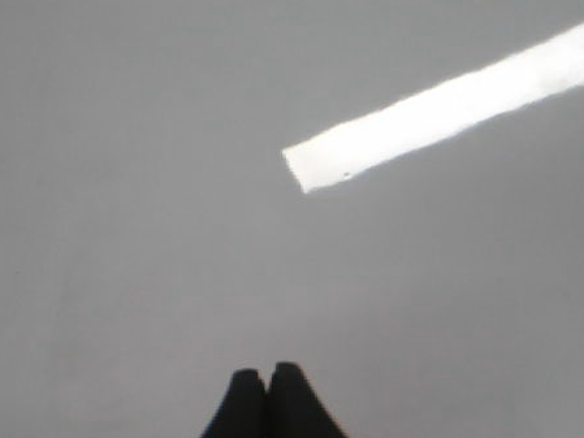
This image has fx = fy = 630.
The distance from the camera to the spot at [190, 59] comes out to 30.8 cm.
From where the picture was taken, the spot at [483, 63] is about 26.8 cm away.
As the crow flies, the spot at [423, 354] to the spot at [416, 125] is 9.4 cm.
The estimated depth of the spot at [500, 306] from the camera is 24.0 cm.
Judging by eye, the spot at [416, 125] is 26.8 cm from the camera.
The photo places the spot at [66, 247] at a depth of 30.0 cm.
The straight-line distance between the spot at [190, 59] and the spot at [66, 247] is 10.8 cm.
